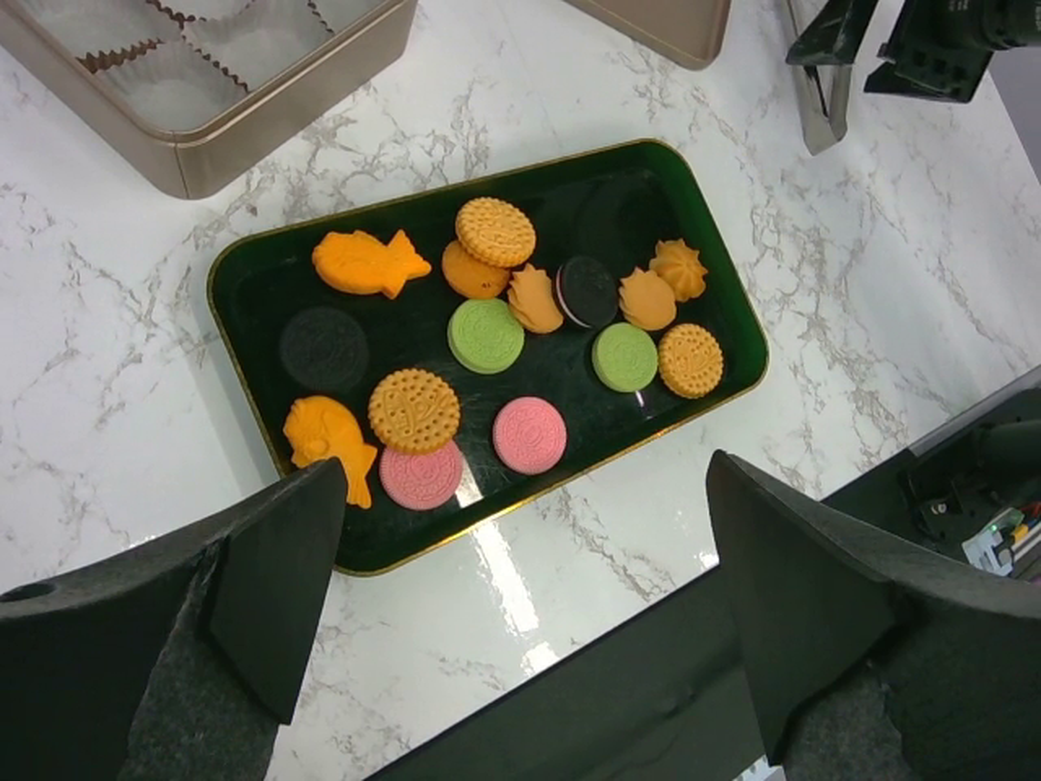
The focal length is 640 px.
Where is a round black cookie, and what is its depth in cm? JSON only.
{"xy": [322, 350], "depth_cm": 32.9}
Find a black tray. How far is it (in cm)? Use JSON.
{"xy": [602, 204], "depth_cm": 42.6}
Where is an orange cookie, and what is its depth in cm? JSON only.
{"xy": [472, 277], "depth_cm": 36.5}
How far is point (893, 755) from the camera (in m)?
0.075
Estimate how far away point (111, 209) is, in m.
0.319
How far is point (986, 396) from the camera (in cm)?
54.1
